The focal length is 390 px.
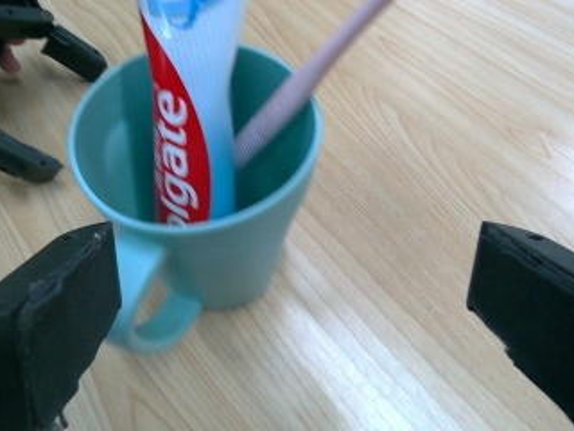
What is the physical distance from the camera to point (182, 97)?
121 mm

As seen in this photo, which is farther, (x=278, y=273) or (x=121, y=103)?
(x=278, y=273)

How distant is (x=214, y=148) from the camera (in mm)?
135

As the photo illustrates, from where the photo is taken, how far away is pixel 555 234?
23.5 cm

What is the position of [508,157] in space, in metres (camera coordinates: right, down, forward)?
(0.143, -0.038, 0.263)

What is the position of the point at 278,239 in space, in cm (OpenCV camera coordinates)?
(-0.4, 1.0, 15.7)

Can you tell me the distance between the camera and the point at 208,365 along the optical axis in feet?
0.609

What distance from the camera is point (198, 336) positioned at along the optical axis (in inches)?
7.56

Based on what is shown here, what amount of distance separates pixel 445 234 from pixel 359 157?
2.78 inches

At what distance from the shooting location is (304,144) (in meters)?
0.147

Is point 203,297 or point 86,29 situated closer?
point 203,297

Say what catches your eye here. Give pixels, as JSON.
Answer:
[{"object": "handle", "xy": [149, 311]}]

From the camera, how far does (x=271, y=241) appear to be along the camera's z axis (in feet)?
0.483

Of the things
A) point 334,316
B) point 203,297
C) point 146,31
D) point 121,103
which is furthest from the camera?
point 334,316

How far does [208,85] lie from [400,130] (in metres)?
0.180

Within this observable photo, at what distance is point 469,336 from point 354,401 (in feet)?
0.222

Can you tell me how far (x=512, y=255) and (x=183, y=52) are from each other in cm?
10.1

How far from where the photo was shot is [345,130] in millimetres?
269
